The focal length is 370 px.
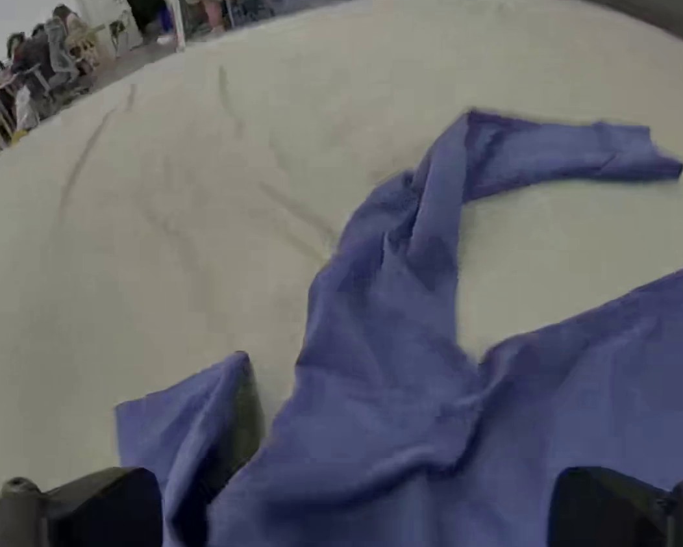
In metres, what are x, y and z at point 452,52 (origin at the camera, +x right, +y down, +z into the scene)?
(0.155, -0.318, 0.455)

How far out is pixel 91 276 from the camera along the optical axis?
26.4 centimetres

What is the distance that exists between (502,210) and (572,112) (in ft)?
0.640

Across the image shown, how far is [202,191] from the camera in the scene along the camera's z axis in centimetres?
30.7

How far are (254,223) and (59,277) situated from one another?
198mm

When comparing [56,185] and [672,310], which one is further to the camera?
[56,185]

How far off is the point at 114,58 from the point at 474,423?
6879 millimetres

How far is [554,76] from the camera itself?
14.65 inches

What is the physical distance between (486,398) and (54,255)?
0.389 meters

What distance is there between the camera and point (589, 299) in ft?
0.577

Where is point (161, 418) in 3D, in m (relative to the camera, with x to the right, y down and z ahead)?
(-0.098, 0.076, 0.174)

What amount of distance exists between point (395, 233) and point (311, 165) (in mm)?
122

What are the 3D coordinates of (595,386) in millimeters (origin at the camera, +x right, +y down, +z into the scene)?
(119, 52, 141)

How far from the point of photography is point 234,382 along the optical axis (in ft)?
0.592

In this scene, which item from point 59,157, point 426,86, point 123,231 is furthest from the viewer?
point 59,157

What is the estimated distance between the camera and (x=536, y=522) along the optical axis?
0.364 ft

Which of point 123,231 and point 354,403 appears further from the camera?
point 123,231

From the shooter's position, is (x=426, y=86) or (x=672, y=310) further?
(x=426, y=86)

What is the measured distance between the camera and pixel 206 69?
0.605 m

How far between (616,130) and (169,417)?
401 mm

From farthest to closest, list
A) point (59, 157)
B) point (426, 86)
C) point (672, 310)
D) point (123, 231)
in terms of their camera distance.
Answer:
point (59, 157), point (426, 86), point (123, 231), point (672, 310)

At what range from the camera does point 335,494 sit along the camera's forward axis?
5.21 inches

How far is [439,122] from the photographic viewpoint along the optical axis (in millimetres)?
319
